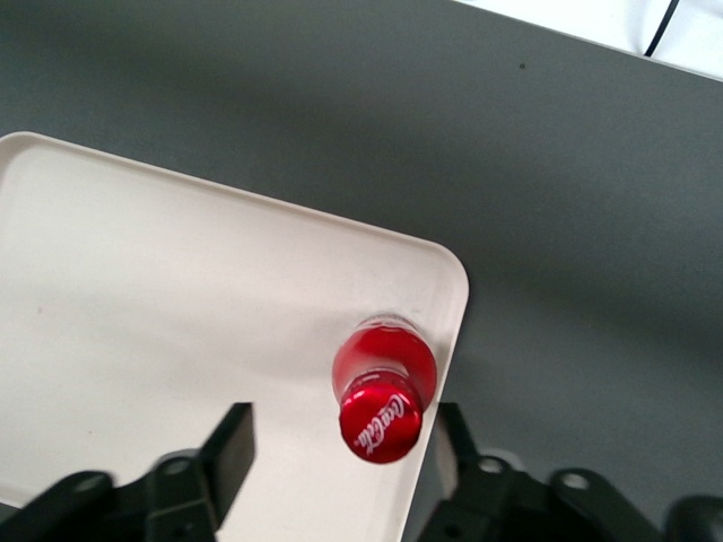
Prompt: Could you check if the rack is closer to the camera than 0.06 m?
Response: I don't see any rack in this image.

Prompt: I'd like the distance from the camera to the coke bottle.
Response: The coke bottle sits 0.158 m from the camera.

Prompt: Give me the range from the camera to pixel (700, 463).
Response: Pixel (700, 463) is at a depth of 0.317 m.

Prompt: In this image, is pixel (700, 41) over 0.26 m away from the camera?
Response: Yes

